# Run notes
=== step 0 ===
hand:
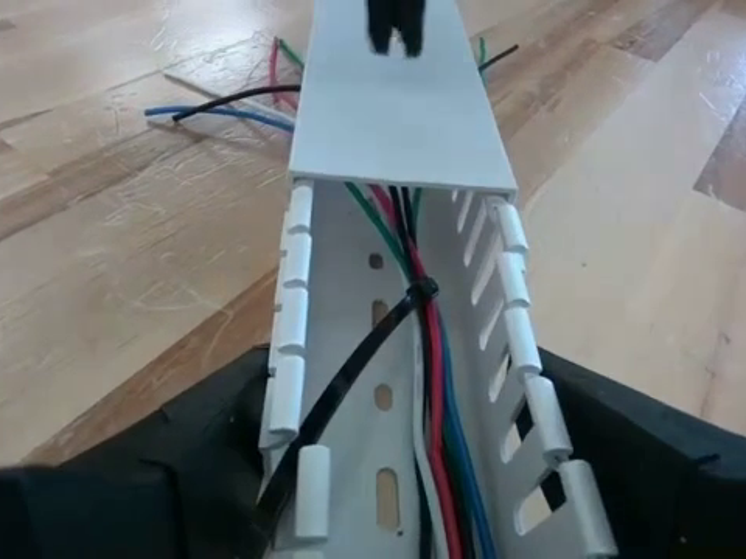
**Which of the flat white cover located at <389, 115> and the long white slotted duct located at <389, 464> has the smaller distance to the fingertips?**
The nearer one: the long white slotted duct.

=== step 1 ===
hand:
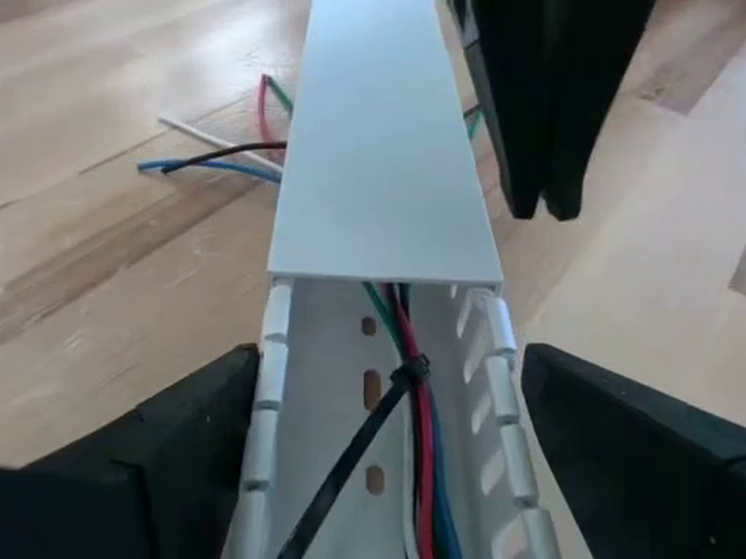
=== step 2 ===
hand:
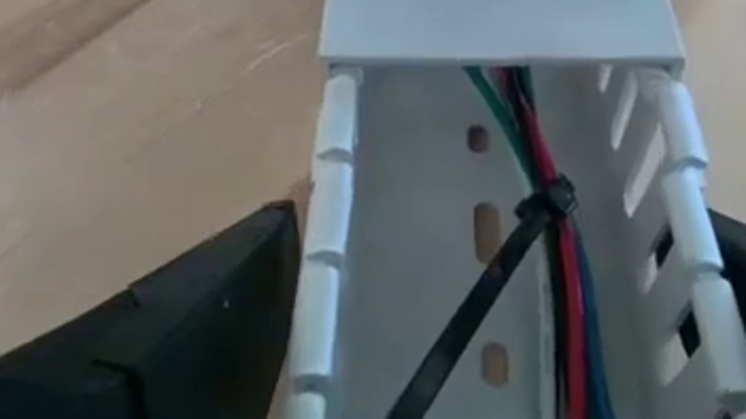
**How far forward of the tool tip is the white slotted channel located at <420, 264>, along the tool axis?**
Around 1.1 centimetres forward.

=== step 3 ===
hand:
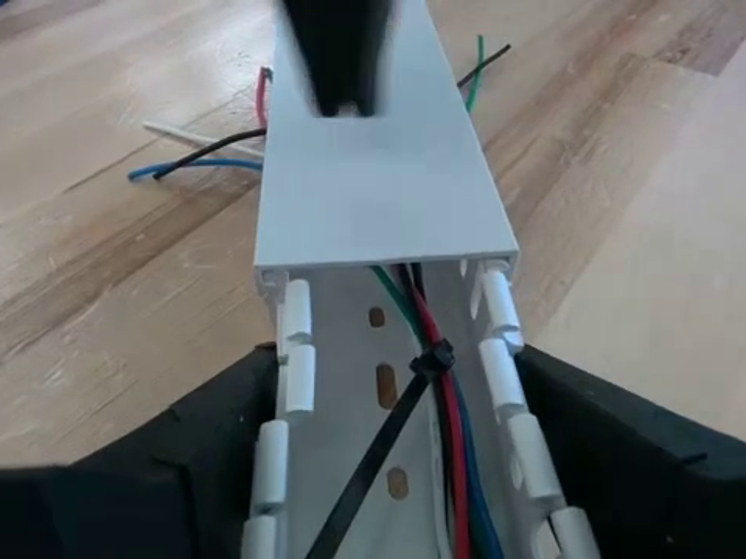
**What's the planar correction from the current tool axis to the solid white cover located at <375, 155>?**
You'd go 0.6 centimetres left and 4.3 centimetres up.

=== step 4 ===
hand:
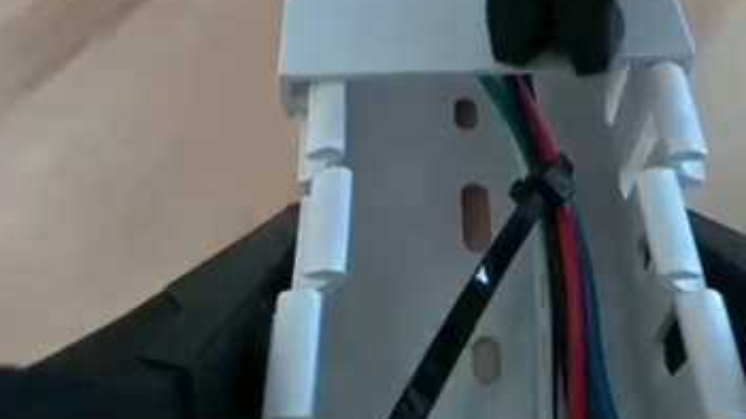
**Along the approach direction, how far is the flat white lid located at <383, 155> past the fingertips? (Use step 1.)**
Estimated 3.7 centimetres.

